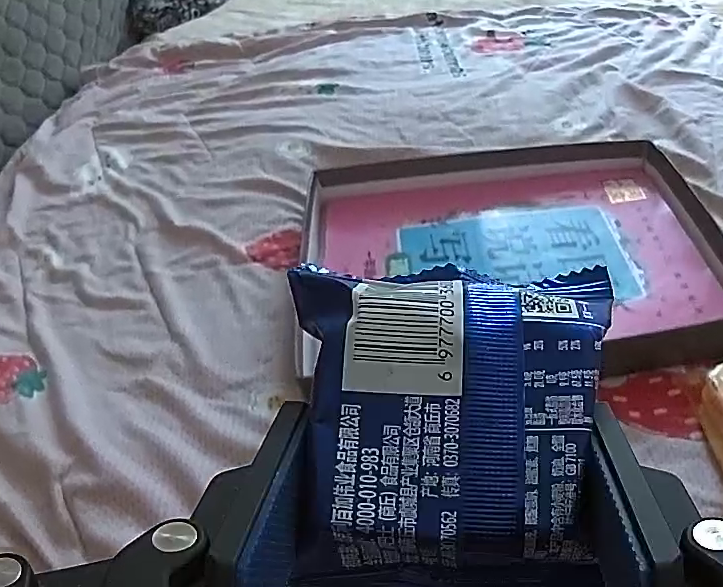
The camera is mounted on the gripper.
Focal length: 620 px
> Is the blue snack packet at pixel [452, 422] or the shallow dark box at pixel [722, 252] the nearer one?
The blue snack packet
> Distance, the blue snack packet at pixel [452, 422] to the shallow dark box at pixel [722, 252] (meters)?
0.378 meters
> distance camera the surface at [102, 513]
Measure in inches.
12.6 inches
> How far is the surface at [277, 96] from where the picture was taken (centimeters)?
70.2 centimeters
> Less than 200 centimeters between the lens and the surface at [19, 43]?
Yes
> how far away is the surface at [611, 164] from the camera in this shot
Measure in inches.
20.2 inches
